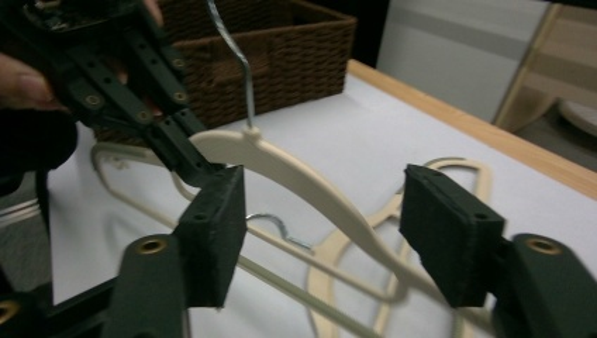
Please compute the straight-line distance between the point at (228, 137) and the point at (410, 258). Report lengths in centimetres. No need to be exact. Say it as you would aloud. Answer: Twenty-one centimetres
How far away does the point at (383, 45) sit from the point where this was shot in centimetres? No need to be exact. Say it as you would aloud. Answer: One hundred sixty-one centimetres
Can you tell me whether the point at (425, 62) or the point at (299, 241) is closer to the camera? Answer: The point at (299, 241)
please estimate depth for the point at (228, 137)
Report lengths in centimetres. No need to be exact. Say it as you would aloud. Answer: Fourteen centimetres
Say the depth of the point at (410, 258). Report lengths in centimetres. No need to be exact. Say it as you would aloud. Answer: Twenty-seven centimetres
